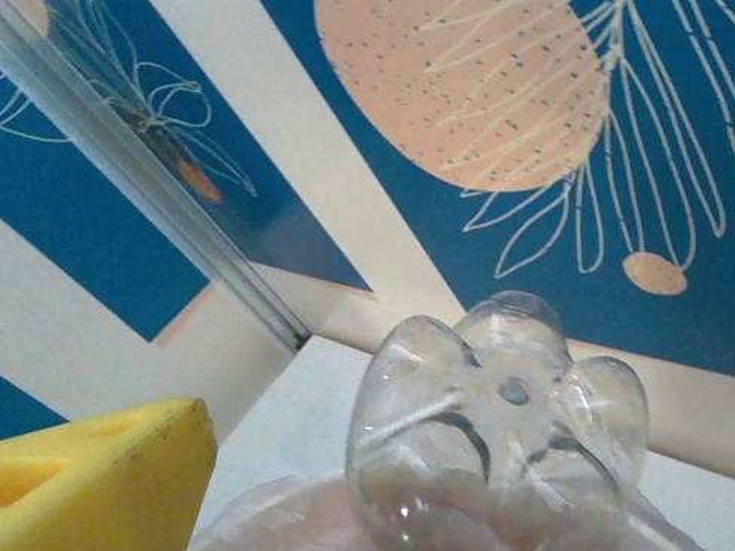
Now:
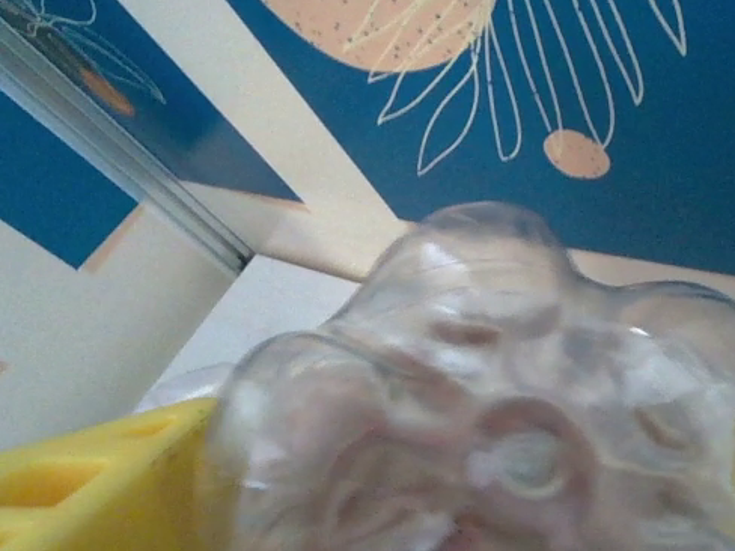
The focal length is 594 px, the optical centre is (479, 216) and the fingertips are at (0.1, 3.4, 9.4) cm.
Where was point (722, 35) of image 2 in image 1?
out of view
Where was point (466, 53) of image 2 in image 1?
[559, 182]
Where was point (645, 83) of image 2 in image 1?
[727, 221]
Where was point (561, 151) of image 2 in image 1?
[639, 269]
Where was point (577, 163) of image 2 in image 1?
[654, 281]
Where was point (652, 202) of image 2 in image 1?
[723, 320]
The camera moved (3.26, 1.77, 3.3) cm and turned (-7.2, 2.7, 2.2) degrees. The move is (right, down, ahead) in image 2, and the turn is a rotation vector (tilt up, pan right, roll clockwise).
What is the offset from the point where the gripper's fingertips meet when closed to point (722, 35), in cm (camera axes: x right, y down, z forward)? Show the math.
Match in image 1: out of view, so can't triangulate
Depth ≈ 20.5 cm
Right of the camera = (x − centre x) × depth / focal length = (722 − 479) × 20.5 / 594 = 8.4 cm
Down from the camera = (y − centre y) × depth / focal length = (35 − 216) × 20.5 / 594 = -6.2 cm
From the fingertips = (right, down, depth) − fingertips = (8.4, -6.2, 20.5) − (0.1, 3.4, 9.4) = (8.3, -9.6, 11.1) cm
Would closing now pinch that exact spot? no
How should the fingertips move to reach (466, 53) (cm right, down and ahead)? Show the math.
Match in image 1: (559, 182)
Lens distortion: small
With the camera's turn undone = (559, 182) rotated by (7.2, -2.7, -2.2) degrees = (529, 104)
Disparity in x = 529 − 466 = 63 px
Pixels from centre = 529 − 479 = 50 px
Depth = (focal length × move right − pixels from centre × move ahead) / disparity = (594 × 3.26 − 50 × 3.3) / 63 = (1936.44 − 165) / 63 = 1771.44 / 63 = 28.1 cm
Right of the camera = (x − centre x) × depth / focal length = (466 − 479) × 28.1 / 594 = -0.6 cm
Down from the camera = (y − centre y) × depth / focal length = (53 − 216) × 28.1 / 594 = -7.7 cm
From the fingertips = (right, down, depth) − fingertips = (-0.6, -7.7, 28.1) − (0.1, 3.4, 9.4) = (-0.7, -11.1, 18.7) cm
Would closing now pinch that exact spot? no
